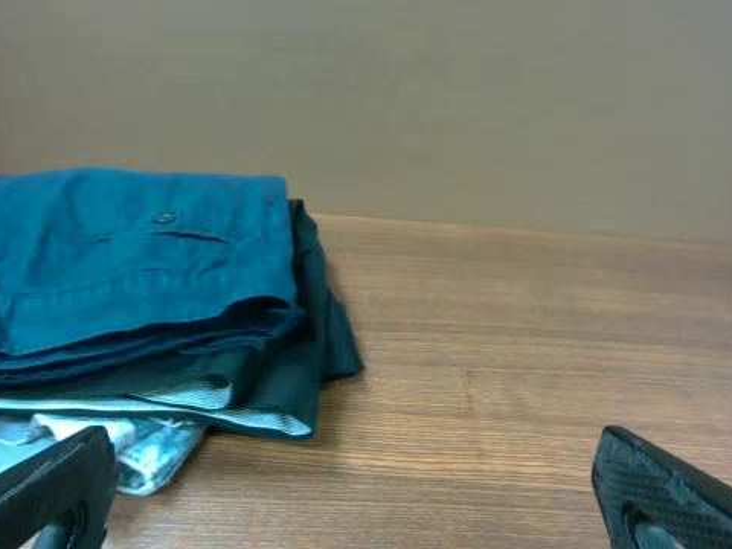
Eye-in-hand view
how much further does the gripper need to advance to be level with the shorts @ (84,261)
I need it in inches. 8.0
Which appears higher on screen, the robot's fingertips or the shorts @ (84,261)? the shorts @ (84,261)
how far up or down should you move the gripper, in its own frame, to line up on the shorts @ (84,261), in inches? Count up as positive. -2.1
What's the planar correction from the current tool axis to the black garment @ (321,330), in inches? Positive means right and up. (-1.0, -4.1)
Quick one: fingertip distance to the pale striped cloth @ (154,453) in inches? 8.3
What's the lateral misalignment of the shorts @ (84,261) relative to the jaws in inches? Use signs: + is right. -6.6
